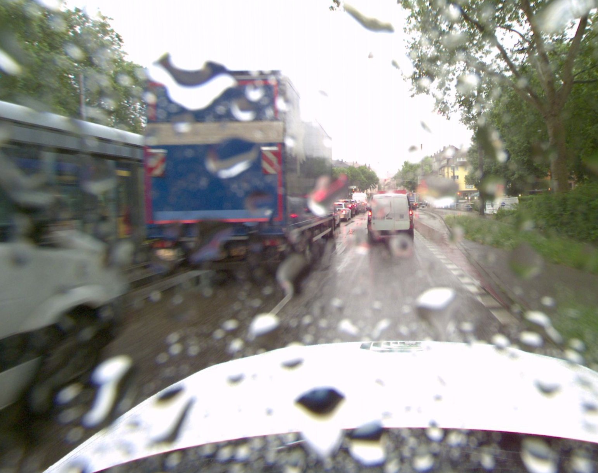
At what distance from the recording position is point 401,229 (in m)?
13.1

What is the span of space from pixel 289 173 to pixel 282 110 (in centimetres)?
113

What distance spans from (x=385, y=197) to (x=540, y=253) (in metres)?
6.06

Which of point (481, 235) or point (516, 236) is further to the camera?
point (481, 235)

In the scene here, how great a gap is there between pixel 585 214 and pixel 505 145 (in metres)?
28.9

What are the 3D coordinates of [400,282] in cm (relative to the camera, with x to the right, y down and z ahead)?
(357, 162, 1304)

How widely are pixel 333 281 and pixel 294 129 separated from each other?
116 inches

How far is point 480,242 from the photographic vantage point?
38.1ft

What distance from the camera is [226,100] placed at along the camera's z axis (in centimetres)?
702

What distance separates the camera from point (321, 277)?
6953mm

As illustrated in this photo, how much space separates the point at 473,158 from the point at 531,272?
44.2 meters

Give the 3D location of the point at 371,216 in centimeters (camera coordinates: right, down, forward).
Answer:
(262, -70, 1338)

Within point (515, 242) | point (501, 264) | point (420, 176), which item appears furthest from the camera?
point (420, 176)

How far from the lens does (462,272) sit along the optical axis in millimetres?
7450

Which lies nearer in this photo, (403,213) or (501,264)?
(501,264)

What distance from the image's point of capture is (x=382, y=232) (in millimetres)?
13279

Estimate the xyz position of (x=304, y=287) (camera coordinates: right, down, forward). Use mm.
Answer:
(142, 877, 6917)

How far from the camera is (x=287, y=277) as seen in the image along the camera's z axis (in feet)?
22.9

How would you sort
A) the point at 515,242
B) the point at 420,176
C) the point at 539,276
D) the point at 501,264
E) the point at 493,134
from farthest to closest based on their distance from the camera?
the point at 420,176
the point at 493,134
the point at 515,242
the point at 501,264
the point at 539,276

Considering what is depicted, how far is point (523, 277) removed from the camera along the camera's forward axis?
20.6 ft

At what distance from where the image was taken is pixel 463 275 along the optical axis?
22.9ft

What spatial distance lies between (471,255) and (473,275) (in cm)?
290
